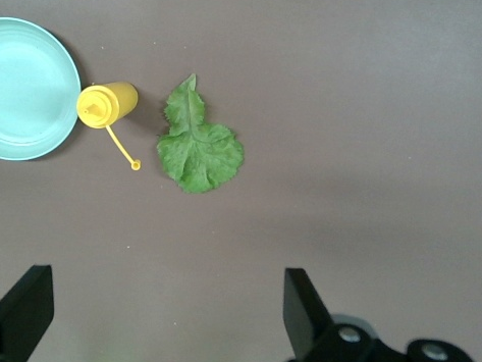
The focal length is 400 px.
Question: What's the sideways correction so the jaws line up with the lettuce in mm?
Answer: 12 right

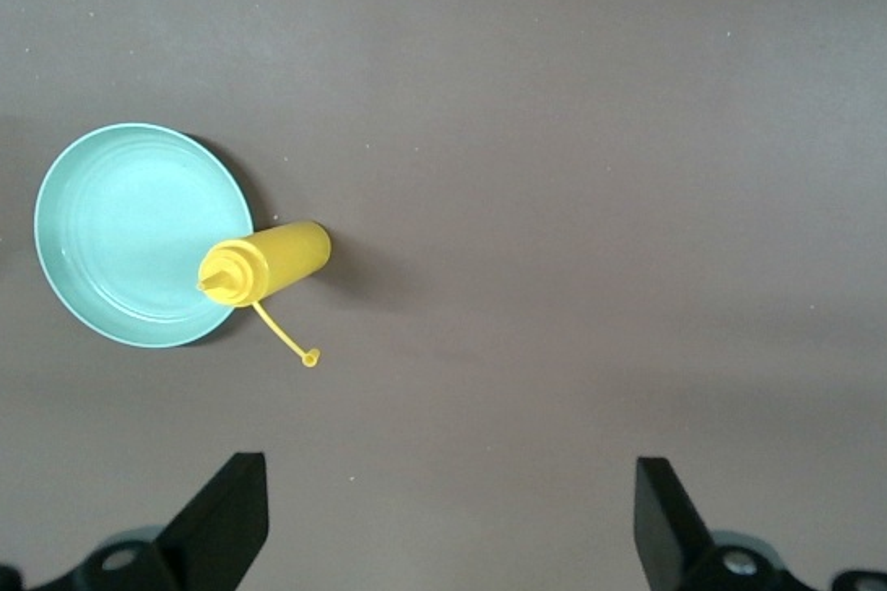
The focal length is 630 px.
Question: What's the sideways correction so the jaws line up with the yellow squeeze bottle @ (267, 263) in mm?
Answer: 138 left

